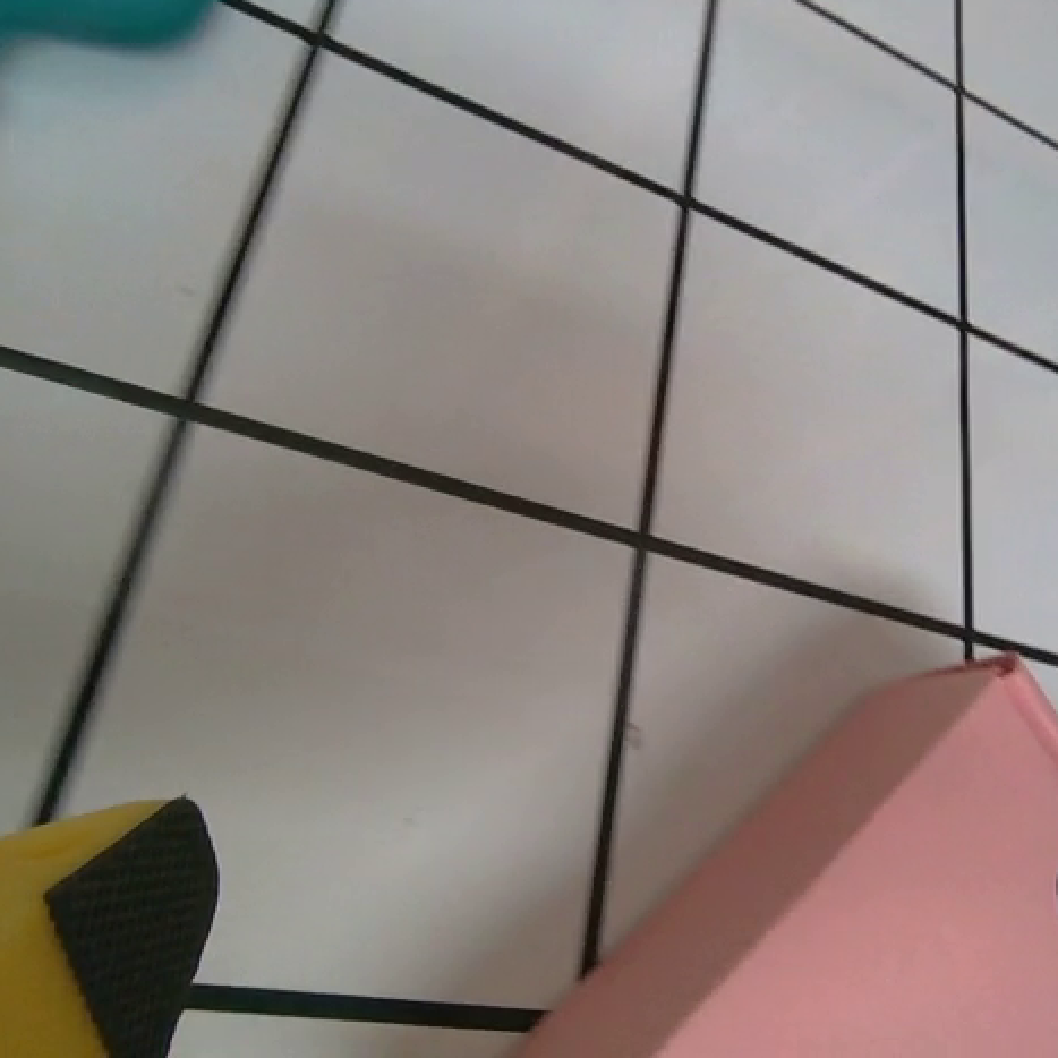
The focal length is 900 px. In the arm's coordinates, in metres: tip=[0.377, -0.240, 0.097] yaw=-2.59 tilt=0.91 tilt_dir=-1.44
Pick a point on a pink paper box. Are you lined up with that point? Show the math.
Pink paper box: pixel (873, 916)
Spot straight below the gripper: (419, 841)
Error right in the image ≈ 0.072 m
Error up in the image ≈ -0.013 m
Image right, in the arm's axes = (cos(yaw), sin(yaw)) = (cos(-2.59), sin(-2.59)) = (-0.852, -0.524)
Image up, in the arm's axes = (-sin(yaw), cos(yaw)) = (0.524, -0.852)
Move = error right × image right + error up × image up = 0.072 × (-0.852, -0.524) + (-0.013) × (0.524, -0.852) = (-0.068, -0.027) m
New position = tip + move = (0.377, -0.240) + (-0.068, -0.027) = (0.309, -0.267) m
Length of the move = √((-0.068)² + (-0.027)²) = 0.073 m
Lined up (within 0.02 m)? 0.073 ≥ 0.02, so no
